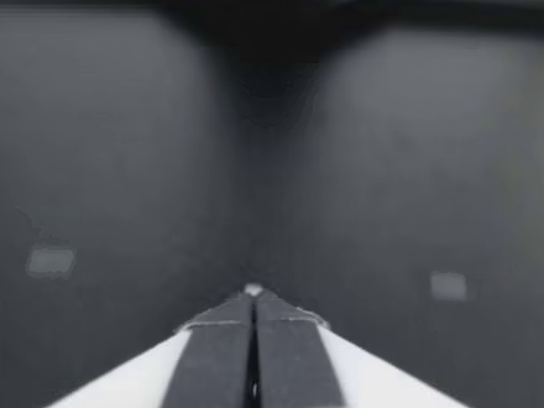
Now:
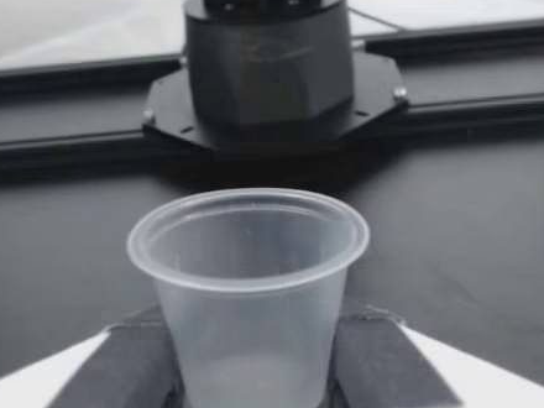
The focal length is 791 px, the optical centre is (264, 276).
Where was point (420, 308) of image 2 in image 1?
[378, 163]
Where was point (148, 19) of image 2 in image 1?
out of view
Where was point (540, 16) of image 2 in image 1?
out of view
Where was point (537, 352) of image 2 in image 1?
[462, 209]
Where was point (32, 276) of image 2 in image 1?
[51, 89]
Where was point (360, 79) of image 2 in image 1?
out of view
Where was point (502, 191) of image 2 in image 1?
[460, 76]
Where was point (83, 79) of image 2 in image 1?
out of view
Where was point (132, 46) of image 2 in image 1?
out of view
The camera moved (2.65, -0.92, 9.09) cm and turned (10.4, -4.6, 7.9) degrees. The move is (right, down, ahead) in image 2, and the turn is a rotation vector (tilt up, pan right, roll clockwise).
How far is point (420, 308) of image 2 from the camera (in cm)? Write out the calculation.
Same point in image 1: (378, 163)
Lens distortion: small
With the camera's turn undone = (378, 163) rotated by (-10.4, 4.6, -7.9) degrees = (435, 287)
Disparity in y = 287 - 308 = -21 px
Pixels from centre = 287 - 276 = 11 px
Depth = (focal length * move down - pixels from centre * move ahead) / disparity = (791 * (-0.92) - 11 * 9.09) / (-21) = (-727.72 - 99.99) / (-21) = -827.71 / (-21) = 39.4 cm
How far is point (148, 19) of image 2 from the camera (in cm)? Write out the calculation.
Same point in image 1: out of view, so can't triangulate
Depth ≈ 83.0 cm
